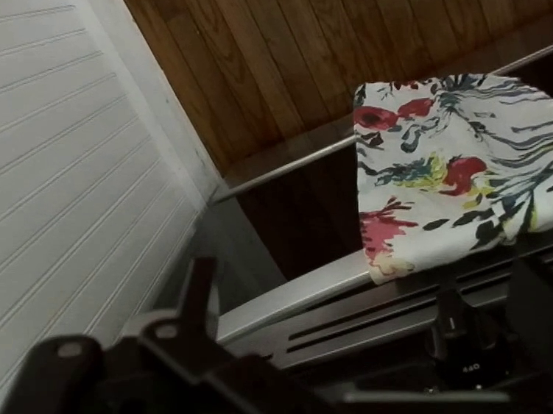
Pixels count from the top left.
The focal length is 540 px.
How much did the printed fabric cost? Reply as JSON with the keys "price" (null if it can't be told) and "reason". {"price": null, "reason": "The photo doesn't show what the fabric cost."}
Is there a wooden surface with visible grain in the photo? Yes, a brown one.
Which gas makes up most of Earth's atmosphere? Nitrogen
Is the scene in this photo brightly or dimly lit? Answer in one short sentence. The scene is rather dimly lit.
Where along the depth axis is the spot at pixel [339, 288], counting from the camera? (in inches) 17.2
